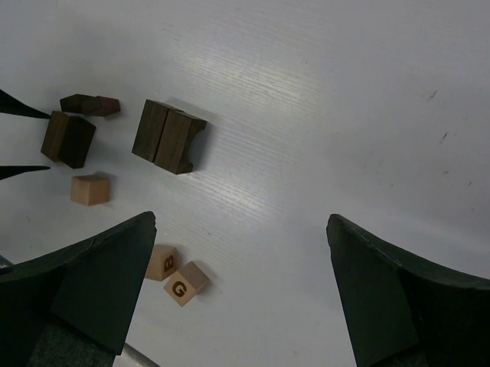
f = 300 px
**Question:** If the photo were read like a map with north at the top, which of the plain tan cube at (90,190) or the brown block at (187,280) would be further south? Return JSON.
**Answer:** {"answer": "the brown block"}

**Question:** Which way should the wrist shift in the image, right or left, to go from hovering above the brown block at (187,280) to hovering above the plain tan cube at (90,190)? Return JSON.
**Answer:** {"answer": "left"}

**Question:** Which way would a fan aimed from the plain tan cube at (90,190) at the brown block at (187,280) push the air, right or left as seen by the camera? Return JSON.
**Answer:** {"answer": "right"}

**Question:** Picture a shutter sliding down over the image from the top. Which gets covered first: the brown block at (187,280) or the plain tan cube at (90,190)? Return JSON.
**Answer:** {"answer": "the plain tan cube"}

